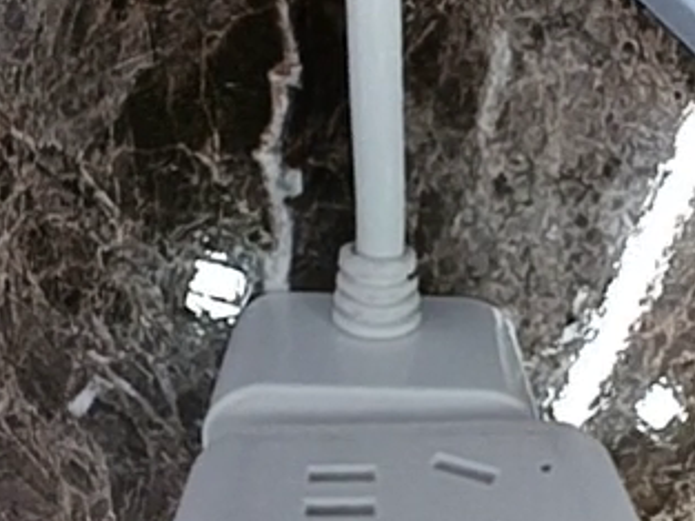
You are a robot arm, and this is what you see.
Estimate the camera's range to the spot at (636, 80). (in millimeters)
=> approx. 113 millimetres
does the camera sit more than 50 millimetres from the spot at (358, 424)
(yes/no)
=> yes
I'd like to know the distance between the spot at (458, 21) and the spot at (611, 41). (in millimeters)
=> approx. 24 millimetres
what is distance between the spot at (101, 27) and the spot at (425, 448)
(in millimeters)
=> approx. 81 millimetres
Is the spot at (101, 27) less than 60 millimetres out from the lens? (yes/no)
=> no
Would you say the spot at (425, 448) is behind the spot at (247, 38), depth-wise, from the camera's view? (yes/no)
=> no
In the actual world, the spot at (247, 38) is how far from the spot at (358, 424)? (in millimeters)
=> approx. 61 millimetres
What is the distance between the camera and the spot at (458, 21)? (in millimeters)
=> approx. 112 millimetres
